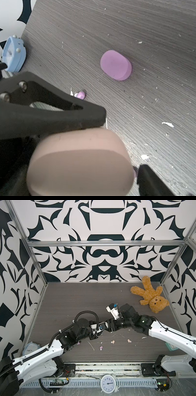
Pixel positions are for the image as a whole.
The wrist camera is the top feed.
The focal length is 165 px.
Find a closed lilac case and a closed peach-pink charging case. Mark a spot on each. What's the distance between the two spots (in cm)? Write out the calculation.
Closed lilac case: pixel (115, 65), depth ~ 28.7 cm
Closed peach-pink charging case: pixel (79, 167), depth ~ 8.7 cm
Offset across the image ~ 8.4 cm
Depth offset = 28.7 - 8.7 = 20.0 cm
Straight-line distance = sqrt(offset across the image**2 + depth offset**2) = sqrt(8.4**2 + 20.0**2) = 21.7 cm
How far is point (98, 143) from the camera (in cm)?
8.9
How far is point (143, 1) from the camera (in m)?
0.302
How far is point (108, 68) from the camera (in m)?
0.296
